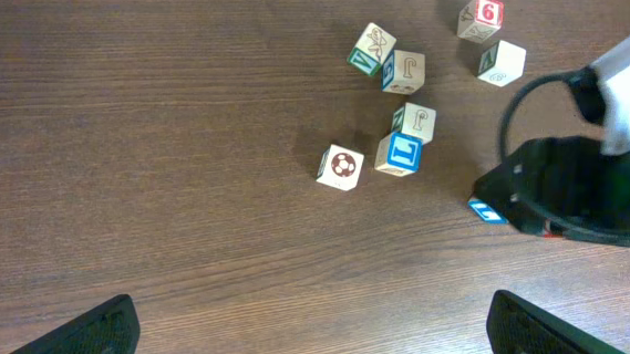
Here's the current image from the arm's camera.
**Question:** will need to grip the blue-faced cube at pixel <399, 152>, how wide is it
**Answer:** It's about 4cm across.

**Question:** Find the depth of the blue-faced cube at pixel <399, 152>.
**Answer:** Roughly 32cm.

